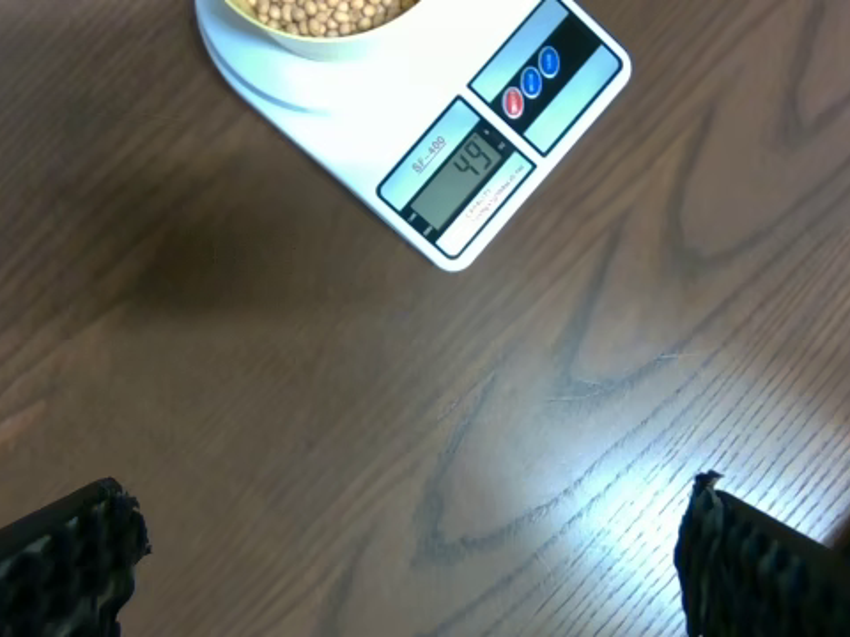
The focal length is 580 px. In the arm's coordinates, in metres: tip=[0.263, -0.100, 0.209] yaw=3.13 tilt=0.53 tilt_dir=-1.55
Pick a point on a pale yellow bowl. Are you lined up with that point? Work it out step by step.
Pale yellow bowl: pixel (351, 46)
Where the gripper would land: (420, 412)
Error right in the picture: about -0.030 m
Error up in the picture: about 0.165 m
Picture right, in the arm's axes = (cos(yaw), sin(yaw)) = (cos(3.13), sin(3.13)) = (-1.000, 0.012)
Picture up, in the arm's axes = (-sin(yaw), cos(yaw)) = (-0.012, -1.000)
Move = error right * picture right + error up * picture up = -0.030 * (-1.000, 0.012) + 0.165 * (-0.012, -1.000) = (0.028, -0.165) m
New position = tip + move = (0.263, -0.100) + (0.028, -0.165) = (0.291, -0.265) m
Length of the move = sqrt(0.028^2 + (-0.165)^2) = 0.167 m
Lined up (within 0.02 m)? 0.167 >= 0.02, so no
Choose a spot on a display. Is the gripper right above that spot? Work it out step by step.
Display: pixel (473, 160)
Where the gripper would land: (420, 412)
Error right in the picture: about 0.027 m
Error up in the picture: about 0.131 m
Picture right, in the arm's axes = (cos(yaw), sin(yaw)) = (cos(3.13), sin(3.13)) = (-1.000, 0.012)
Picture up, in the arm's axes = (-sin(yaw), cos(yaw)) = (-0.012, -1.000)
Move = error right * picture right + error up * picture up = 0.027 * (-1.000, 0.012) + 0.131 * (-0.012, -1.000) = (-0.029, -0.131) m
New position = tip + move = (0.263, -0.100) + (-0.029, -0.131) = (0.234, -0.231) m
Length of the move = sqrt((-0.029)^2 + (-0.131)^2) = 0.134 m
Lined up (within 0.02 m)? 0.134 >= 0.02, so no
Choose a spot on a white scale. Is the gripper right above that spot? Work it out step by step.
White scale: pixel (441, 122)
Where the gripper would land: (420, 412)
Error right in the picture: about 0.010 m
Error up in the picture: about 0.149 m
Picture right, in the arm's axes = (cos(yaw), sin(yaw)) = (cos(3.13), sin(3.13)) = (-1.000, 0.012)
Picture up, in the arm's axes = (-sin(yaw), cos(yaw)) = (-0.012, -1.000)
Move = error right * picture right + error up * picture up = 0.010 * (-1.000, 0.012) + 0.149 * (-0.012, -1.000) = (-0.012, -0.149) m
New position = tip + move = (0.263, -0.100) + (-0.012, -0.149) = (0.251, -0.249) m
Length of the move = sqrt((-0.012)^2 + (-0.149)^2) = 0.149 m
Lined up (within 0.02 m)? 0.149 >= 0.02, so no
